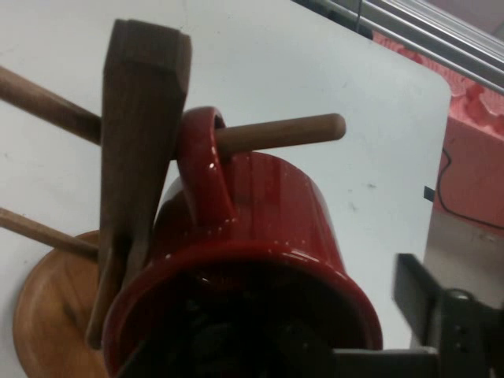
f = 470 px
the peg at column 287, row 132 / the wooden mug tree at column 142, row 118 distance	0.044 meters
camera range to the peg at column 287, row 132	0.147 meters
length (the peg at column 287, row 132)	0.041 meters
